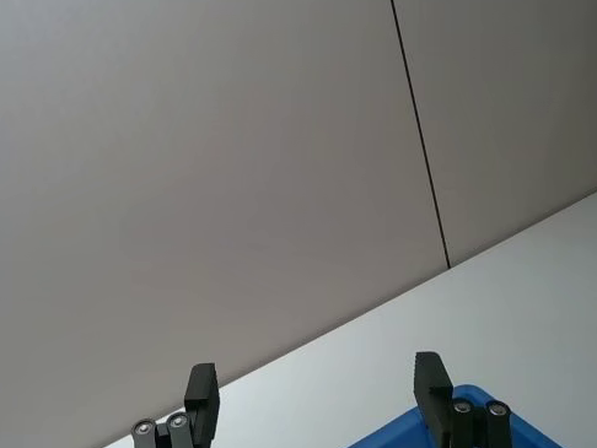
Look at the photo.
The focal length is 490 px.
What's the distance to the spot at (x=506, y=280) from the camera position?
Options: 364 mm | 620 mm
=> 620 mm
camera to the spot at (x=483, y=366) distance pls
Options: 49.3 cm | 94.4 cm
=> 49.3 cm
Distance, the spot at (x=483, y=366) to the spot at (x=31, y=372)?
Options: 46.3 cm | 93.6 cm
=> 46.3 cm
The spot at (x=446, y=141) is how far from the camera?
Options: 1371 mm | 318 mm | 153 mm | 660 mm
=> 660 mm
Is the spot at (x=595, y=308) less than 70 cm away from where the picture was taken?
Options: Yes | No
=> Yes
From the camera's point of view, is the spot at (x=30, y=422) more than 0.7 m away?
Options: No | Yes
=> No
